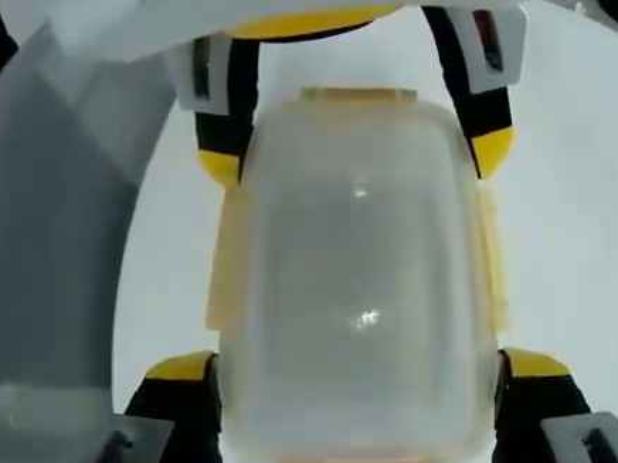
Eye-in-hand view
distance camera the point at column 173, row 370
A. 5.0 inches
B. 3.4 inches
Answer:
B
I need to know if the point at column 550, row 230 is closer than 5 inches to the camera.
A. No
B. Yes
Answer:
A
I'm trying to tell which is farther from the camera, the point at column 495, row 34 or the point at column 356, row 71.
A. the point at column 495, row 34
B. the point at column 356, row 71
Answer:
B
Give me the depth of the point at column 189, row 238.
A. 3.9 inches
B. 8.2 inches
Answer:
B
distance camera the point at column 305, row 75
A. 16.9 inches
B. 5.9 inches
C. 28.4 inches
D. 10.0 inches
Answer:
D
